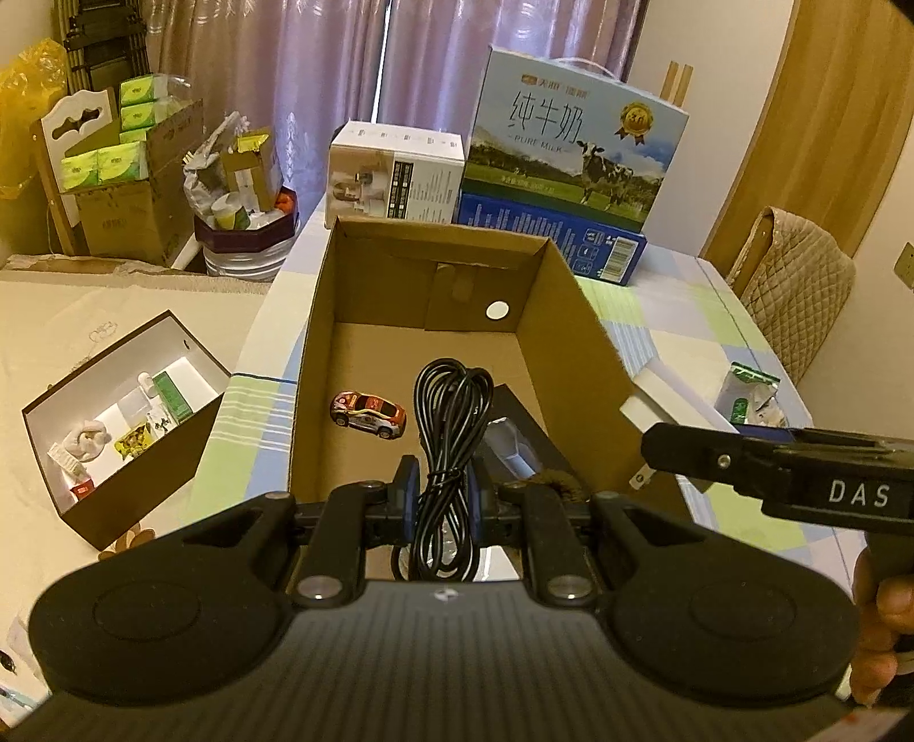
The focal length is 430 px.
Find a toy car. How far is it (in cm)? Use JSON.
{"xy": [369, 413], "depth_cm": 35.0}
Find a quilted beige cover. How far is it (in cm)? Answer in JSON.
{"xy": [798, 289], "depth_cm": 74.1}
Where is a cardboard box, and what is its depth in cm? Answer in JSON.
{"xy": [388, 171], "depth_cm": 52.5}
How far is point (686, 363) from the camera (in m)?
0.52
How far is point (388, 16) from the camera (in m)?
1.07
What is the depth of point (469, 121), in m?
1.38
